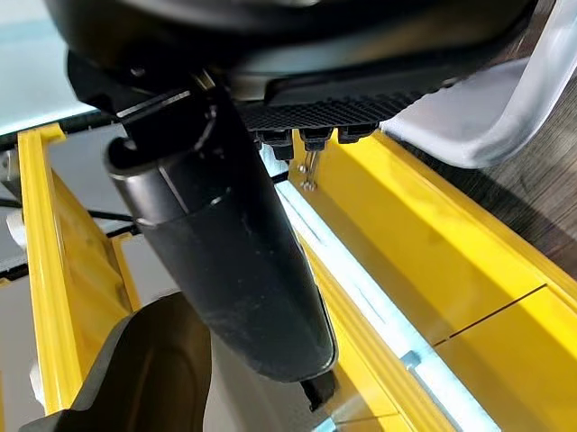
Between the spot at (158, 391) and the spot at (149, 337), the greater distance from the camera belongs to the spot at (158, 391).
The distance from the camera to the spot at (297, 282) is 72 millimeters.
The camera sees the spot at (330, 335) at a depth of 95 millimeters.
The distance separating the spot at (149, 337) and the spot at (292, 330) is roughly 45 millimeters.
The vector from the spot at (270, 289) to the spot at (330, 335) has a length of 39 millimeters.
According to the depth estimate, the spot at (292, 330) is 79 millimeters from the camera.
